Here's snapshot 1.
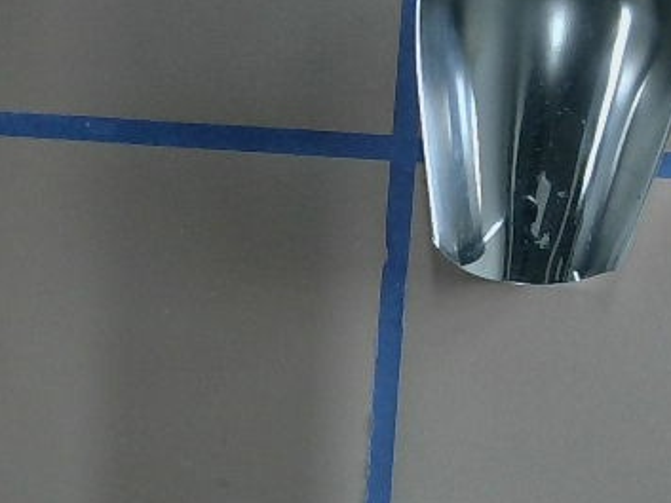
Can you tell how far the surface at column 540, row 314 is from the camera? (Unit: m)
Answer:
0.340 m
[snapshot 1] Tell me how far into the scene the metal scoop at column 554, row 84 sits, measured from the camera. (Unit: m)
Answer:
0.313 m
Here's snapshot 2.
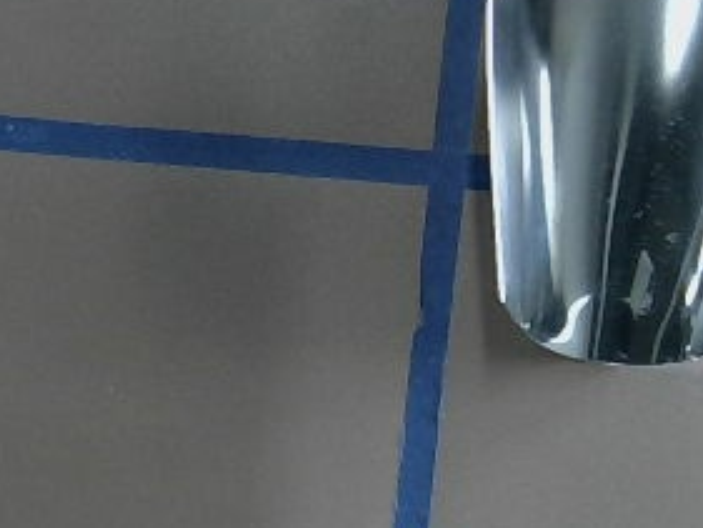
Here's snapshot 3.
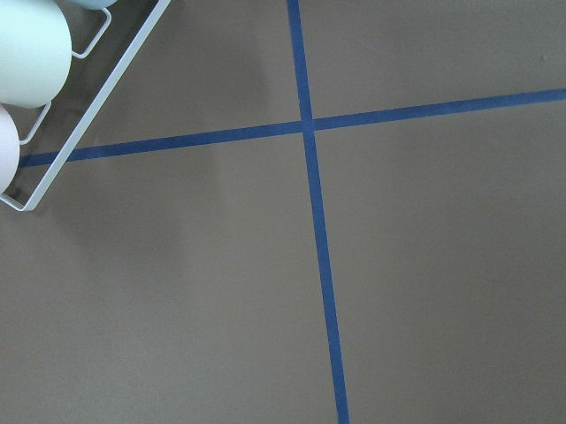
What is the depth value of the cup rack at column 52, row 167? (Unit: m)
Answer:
0.334 m
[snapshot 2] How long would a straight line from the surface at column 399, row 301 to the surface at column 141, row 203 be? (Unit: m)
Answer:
0.079 m
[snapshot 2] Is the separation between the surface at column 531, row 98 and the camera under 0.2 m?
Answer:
no
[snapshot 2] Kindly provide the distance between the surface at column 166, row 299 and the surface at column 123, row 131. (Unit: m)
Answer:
0.050 m
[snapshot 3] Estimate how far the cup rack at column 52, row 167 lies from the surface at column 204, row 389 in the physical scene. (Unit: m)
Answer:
0.224 m
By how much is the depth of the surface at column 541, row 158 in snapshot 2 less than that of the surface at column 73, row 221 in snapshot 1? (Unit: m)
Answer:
0.049 m
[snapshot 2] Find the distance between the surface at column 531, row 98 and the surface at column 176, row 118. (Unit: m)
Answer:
0.100 m
